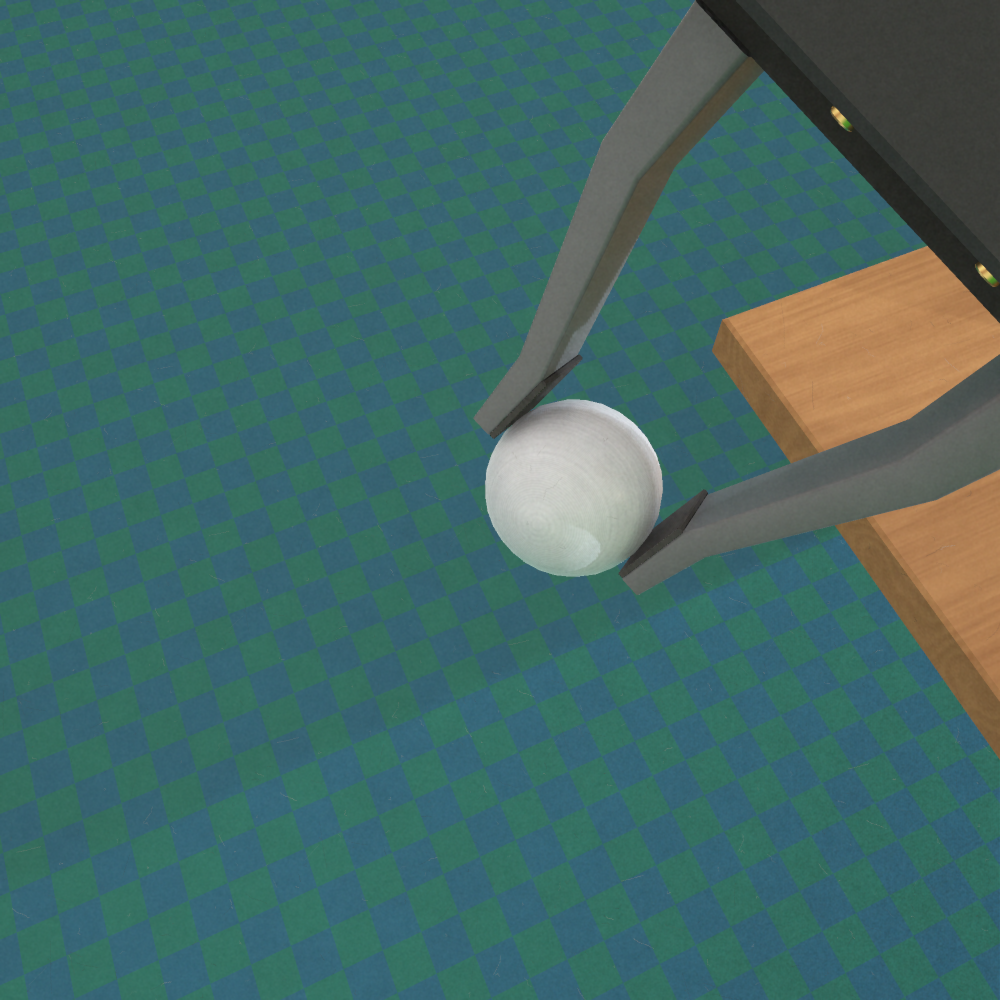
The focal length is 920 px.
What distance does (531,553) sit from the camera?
212mm

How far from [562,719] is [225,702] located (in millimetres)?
448

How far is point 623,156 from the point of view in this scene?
173 millimetres

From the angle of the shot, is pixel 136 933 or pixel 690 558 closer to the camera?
pixel 690 558

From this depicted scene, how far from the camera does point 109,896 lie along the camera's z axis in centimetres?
109.8

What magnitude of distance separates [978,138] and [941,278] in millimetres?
407

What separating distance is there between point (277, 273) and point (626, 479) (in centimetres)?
149.7

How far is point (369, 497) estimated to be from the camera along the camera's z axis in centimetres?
137.1

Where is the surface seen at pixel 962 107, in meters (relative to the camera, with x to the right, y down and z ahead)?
(0.067, -0.057, 0.133)

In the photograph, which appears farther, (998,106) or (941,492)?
(941,492)

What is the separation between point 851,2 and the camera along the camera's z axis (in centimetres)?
13.4

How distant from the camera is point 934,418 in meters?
0.18

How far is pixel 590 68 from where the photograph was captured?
6.136 feet

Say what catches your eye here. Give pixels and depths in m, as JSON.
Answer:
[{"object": "ball", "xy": [573, 488], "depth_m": 0.201}]

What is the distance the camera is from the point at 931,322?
0.48 m

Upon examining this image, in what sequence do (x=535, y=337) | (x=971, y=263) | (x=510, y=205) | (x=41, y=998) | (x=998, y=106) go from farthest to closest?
(x=510, y=205) → (x=41, y=998) → (x=535, y=337) → (x=971, y=263) → (x=998, y=106)

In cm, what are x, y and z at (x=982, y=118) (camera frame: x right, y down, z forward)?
(7.0, -5.5, 13.2)

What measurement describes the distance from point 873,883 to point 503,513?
3.646ft
